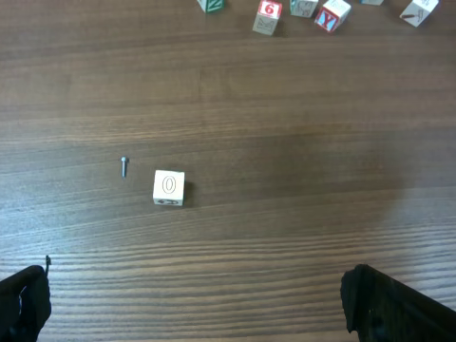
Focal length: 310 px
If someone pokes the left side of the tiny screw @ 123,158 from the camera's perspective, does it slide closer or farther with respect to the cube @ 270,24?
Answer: Closer.
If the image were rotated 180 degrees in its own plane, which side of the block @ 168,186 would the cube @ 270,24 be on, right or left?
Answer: Left.
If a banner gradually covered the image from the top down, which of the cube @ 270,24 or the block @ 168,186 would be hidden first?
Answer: The cube.
